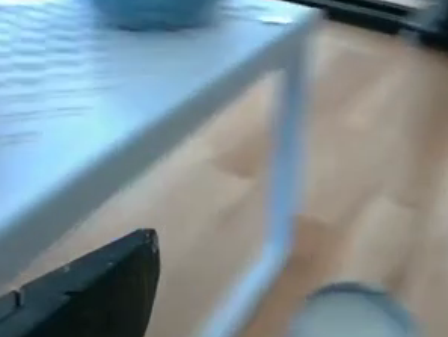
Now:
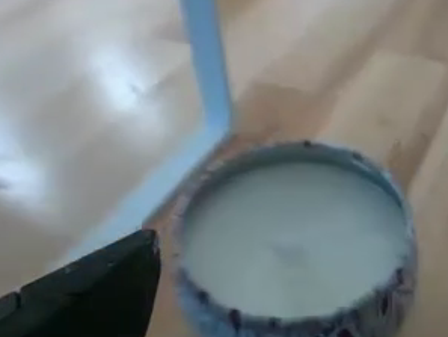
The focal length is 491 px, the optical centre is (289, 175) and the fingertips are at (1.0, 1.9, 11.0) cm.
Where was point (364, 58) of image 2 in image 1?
[366, 199]
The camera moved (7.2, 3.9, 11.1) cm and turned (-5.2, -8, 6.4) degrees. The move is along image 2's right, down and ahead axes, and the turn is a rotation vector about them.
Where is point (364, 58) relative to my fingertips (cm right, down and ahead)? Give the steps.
Same point in image 1: (366, 199)
Lens distortion: small
Without the rotation = (366, 199) rotated by (5.2, 8, -6.4) degrees = (438, 142)
Disparity in y = 142 - 58 = 84 px
Pixels from centre = 142 - 175 = -33 px
Depth = (focal length × move down - pixels from centre × move ahead) / disparity = (491 × 3.9 - (-33) × 11.1) / 84 = (1914.9 - (-366.3)) / 84 = 2281.2 / 84 = 27.2 cm
Right of the camera = (x - centre x) × depth / focal length = (364 - 289) × 27.2 / 491 = 4.2 cm
Down from the camera = (y - centre y) × depth / focal length = (58 - 175) × 27.2 / 491 = -6.5 cm
From the fingertips = (right, down, depth) - fingertips = (4.2, -6.5, 27.2) - (1.0, 1.9, 11.0) = (3.2, -8.4, 16.2) cm
Would closing now pinch that exact spot? no
